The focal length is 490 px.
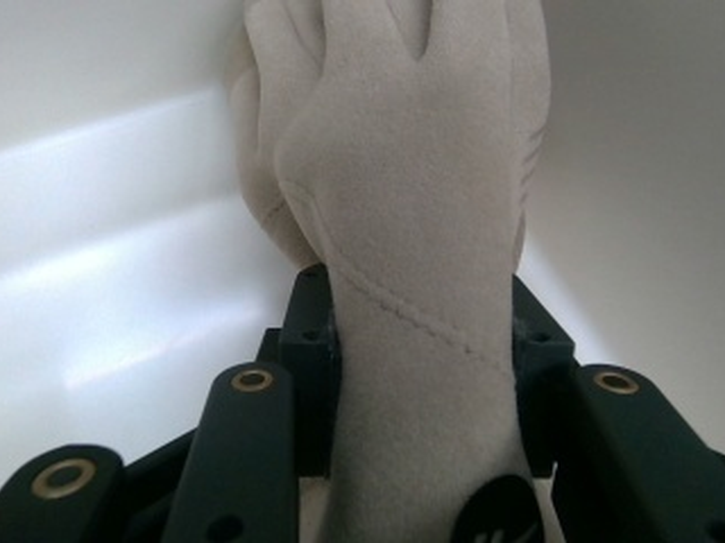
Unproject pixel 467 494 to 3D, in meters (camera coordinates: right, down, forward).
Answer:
(0.015, 0.032, 0.070)

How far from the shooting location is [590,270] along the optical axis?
180 mm

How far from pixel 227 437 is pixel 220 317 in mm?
113

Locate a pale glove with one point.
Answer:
[413, 213]

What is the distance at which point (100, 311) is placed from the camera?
0.543ft

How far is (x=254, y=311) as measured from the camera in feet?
0.56

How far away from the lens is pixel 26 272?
16.7cm

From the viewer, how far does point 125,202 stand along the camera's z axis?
180mm

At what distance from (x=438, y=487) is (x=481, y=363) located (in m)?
0.02

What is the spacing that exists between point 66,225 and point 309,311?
132 millimetres

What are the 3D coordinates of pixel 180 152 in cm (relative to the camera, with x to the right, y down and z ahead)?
(-7.0, -4.6, 18.9)

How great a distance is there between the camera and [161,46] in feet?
0.60

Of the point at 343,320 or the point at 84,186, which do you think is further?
the point at 84,186

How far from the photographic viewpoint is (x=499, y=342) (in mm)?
77

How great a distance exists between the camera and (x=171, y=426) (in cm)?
15.4

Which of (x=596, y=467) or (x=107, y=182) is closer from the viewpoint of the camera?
(x=596, y=467)

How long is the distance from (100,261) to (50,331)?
28 millimetres

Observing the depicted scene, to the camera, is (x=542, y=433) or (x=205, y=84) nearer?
(x=542, y=433)
